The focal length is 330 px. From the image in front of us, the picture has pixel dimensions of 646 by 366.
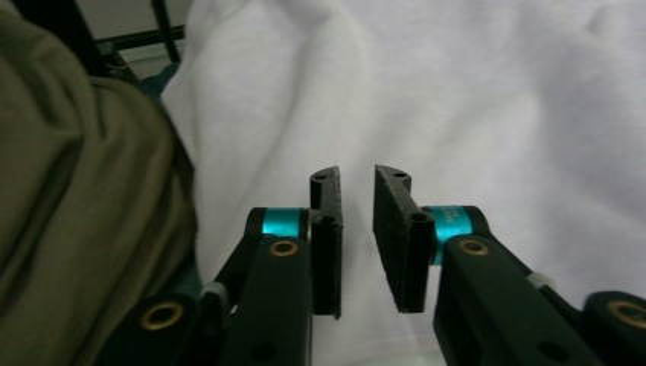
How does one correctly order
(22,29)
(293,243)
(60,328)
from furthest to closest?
(22,29) → (60,328) → (293,243)

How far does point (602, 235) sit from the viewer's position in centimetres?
15.0

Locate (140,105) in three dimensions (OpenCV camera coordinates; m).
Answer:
(-0.173, -0.073, 0.313)

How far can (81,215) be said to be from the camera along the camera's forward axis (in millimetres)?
217

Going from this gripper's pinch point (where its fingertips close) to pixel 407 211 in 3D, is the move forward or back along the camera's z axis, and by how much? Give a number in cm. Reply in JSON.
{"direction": "back", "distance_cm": 2.9}

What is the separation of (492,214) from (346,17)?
176mm

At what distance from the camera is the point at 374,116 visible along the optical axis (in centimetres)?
20.0

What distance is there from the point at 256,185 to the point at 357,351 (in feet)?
0.32

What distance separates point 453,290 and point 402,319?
6.2cm

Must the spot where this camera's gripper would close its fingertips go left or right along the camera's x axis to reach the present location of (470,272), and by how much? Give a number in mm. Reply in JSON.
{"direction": "right", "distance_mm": 19}

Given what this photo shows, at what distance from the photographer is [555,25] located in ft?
0.78

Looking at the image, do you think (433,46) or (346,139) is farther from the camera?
(433,46)

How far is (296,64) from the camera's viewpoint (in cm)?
22.8

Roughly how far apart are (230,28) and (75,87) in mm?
136

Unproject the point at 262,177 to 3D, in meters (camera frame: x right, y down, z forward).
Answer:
(-0.033, -0.003, 0.184)

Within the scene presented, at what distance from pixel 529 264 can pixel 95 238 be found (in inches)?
9.93

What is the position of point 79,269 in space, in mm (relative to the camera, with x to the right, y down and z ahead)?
(-154, 55, 209)

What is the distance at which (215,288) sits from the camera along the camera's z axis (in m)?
0.07

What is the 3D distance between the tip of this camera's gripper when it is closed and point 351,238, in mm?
51

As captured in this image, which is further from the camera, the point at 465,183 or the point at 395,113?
the point at 395,113

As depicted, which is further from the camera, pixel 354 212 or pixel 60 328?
pixel 60 328

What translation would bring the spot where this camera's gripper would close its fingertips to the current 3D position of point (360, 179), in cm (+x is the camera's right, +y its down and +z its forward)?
(1.1, -0.8, 6.5)

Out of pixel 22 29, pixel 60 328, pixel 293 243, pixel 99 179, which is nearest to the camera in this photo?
pixel 293 243

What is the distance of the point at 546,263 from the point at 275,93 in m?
0.18

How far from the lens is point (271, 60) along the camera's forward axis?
0.23 m

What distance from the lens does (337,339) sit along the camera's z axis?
136mm

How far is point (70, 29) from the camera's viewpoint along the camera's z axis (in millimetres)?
386
